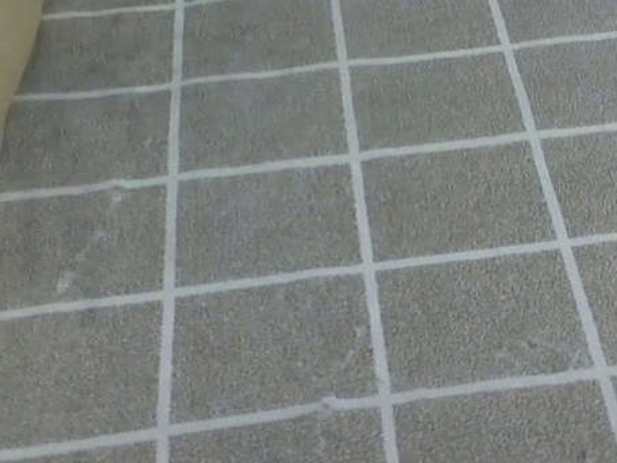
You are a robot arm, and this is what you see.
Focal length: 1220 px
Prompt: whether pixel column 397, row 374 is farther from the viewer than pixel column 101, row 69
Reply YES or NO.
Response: NO

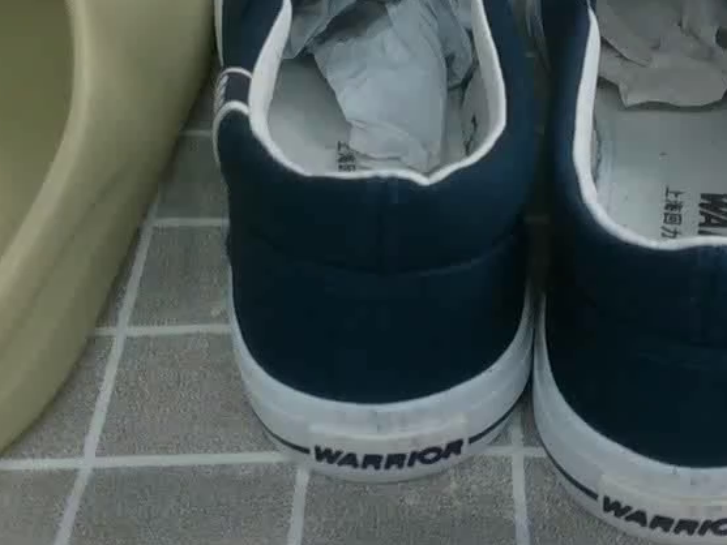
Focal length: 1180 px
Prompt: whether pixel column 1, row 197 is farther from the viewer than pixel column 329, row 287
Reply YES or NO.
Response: YES

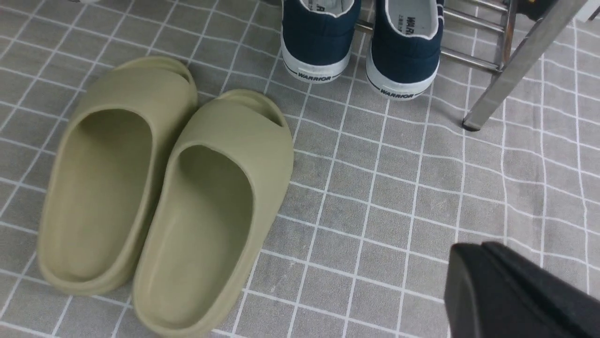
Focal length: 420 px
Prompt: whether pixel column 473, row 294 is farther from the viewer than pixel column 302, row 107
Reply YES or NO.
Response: NO

